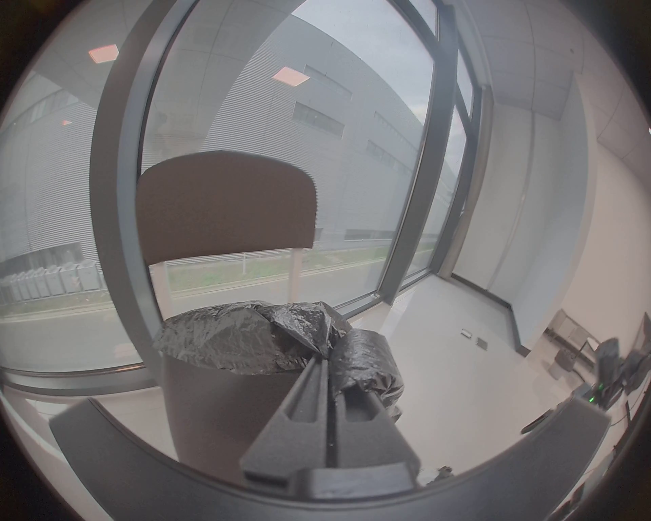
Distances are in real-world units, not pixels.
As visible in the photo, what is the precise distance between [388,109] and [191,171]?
3.230 ft

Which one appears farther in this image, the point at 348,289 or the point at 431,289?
the point at 431,289

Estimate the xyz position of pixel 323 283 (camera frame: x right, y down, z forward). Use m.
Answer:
(-0.014, 0.121, 0.967)

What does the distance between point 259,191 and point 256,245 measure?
0.380ft

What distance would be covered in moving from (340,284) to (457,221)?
214.6cm

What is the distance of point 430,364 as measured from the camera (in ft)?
2.86

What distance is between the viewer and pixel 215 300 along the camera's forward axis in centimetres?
53.8

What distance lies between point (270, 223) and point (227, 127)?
0.34 m

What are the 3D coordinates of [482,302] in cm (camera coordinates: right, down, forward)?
(211.5, 54.7, 183.7)

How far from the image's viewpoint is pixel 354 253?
1.04 m

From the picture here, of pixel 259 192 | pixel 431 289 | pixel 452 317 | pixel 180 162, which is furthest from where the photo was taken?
pixel 431 289

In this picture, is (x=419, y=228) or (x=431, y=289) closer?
(x=419, y=228)

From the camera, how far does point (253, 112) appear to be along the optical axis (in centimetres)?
40.8

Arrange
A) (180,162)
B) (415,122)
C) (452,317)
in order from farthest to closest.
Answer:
1. (452,317)
2. (415,122)
3. (180,162)

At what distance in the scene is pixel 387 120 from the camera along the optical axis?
749mm

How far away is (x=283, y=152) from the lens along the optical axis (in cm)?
53.0

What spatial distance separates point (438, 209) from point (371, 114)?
156.7 centimetres

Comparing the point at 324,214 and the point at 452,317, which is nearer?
the point at 324,214

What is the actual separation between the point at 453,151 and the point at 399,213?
1308 mm

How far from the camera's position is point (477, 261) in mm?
2108

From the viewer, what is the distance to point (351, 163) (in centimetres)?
73.6

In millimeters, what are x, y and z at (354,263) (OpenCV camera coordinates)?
(181, 11, 1085)

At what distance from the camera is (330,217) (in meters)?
0.80
